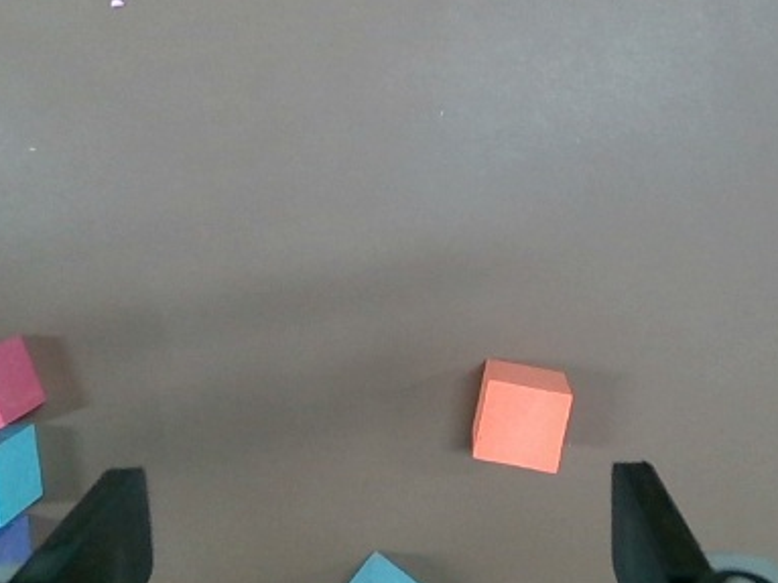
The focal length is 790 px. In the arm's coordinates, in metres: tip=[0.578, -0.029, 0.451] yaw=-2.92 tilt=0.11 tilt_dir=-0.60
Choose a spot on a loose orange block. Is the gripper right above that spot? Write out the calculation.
Loose orange block: pixel (523, 419)
Where the gripper would land: (461, 243)
Offset right in the image: about 0.046 m
Offset up in the image: about -0.121 m
Image right, in the arm's axes = (cos(yaw), sin(yaw)) = (cos(-2.92), sin(-2.92)) = (-0.976, -0.220)
Image up, in the arm's axes = (-sin(yaw), cos(yaw)) = (0.220, -0.976)
Move = offset right * image right + offset up * image up = 0.046 * (-0.976, -0.220) + (-0.121) * (0.220, -0.976) = (-0.072, 0.108) m
New position = tip + move = (0.578, -0.029) + (-0.072, 0.108) = (0.506, 0.079) m
Length of the move = sqrt((-0.072)^2 + 0.108^2) = 0.130 m
Lined up (within 0.02 m)? 0.130 >= 0.02, so no
